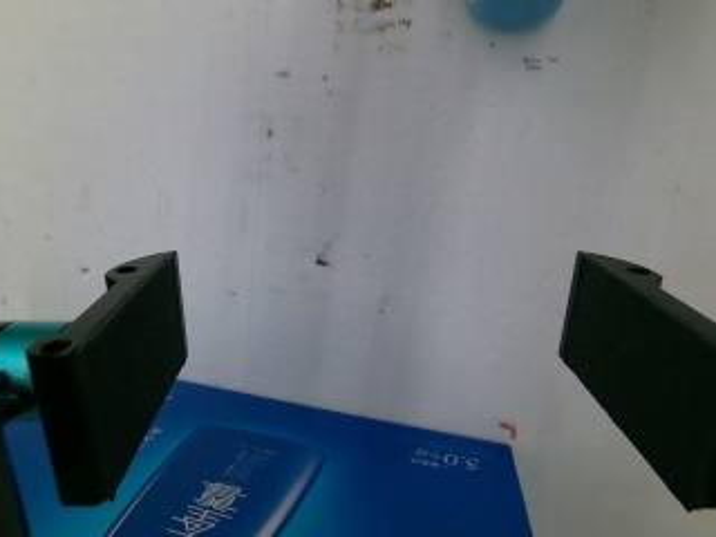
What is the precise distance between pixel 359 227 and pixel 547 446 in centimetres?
15.4

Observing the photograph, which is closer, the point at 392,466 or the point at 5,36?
the point at 392,466

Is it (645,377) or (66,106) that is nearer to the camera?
(645,377)

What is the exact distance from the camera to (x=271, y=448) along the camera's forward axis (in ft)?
0.76

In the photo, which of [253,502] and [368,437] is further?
[368,437]

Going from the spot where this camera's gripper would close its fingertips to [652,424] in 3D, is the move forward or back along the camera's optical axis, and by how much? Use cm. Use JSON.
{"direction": "back", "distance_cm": 3.2}

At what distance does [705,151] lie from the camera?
0.23 metres

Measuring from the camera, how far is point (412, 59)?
24.7cm

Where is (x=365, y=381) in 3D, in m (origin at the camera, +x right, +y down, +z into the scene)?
(0.004, 0.064, 0.274)

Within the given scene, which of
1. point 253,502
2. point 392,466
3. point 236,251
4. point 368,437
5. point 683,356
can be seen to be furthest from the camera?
point 236,251

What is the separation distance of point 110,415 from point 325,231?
7.83 inches

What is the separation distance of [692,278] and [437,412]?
5.58 inches

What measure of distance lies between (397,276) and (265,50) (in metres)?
0.14

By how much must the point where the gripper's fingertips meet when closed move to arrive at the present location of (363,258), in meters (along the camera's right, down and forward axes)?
(-0.001, -0.013, 0.151)

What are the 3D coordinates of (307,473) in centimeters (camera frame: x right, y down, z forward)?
(-2.3, 9.1, 21.5)

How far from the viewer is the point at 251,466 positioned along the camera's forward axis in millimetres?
213

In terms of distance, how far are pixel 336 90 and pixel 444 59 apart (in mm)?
56

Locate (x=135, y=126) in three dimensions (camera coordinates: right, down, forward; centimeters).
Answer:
(-13.1, -8.3, 27.7)

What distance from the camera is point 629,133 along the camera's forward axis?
236 millimetres

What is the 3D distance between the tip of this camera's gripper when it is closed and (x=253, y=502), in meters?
0.12

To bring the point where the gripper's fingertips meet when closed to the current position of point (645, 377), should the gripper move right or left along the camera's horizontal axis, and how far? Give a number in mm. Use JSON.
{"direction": "right", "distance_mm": 45}

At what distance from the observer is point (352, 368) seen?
10.81 inches

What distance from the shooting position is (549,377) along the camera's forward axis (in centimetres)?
25.8

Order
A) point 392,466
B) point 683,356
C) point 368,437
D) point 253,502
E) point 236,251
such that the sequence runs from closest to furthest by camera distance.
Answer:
point 683,356 → point 253,502 → point 392,466 → point 368,437 → point 236,251

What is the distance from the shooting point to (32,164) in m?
0.29

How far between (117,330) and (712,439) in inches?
3.52

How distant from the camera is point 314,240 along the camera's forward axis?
0.27 m
